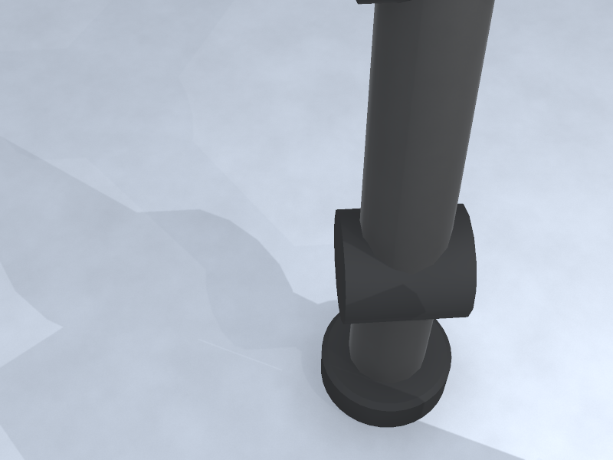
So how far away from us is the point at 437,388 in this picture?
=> 63.7 cm.
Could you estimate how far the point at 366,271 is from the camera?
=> 52.7 cm.
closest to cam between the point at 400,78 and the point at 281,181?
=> The point at 400,78.
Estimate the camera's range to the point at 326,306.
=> 71.5 cm.
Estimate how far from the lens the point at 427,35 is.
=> 40.6 cm.
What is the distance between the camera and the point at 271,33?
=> 90.5 cm.
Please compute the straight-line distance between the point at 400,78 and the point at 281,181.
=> 36.9 cm.
